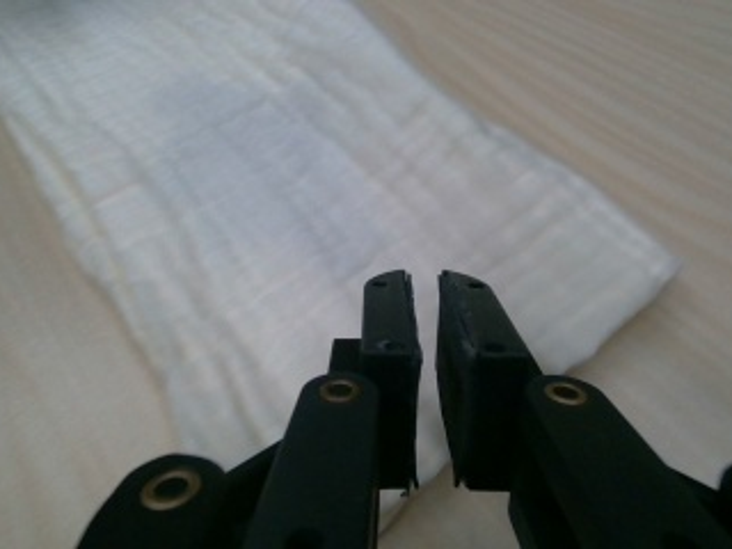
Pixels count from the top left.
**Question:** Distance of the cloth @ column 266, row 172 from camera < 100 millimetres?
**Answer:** Nope

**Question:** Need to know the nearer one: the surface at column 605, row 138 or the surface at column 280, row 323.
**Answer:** surface at column 280, row 323

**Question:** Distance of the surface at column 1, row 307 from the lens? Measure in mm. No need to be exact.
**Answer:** 161

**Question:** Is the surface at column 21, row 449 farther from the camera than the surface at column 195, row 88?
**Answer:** Nope

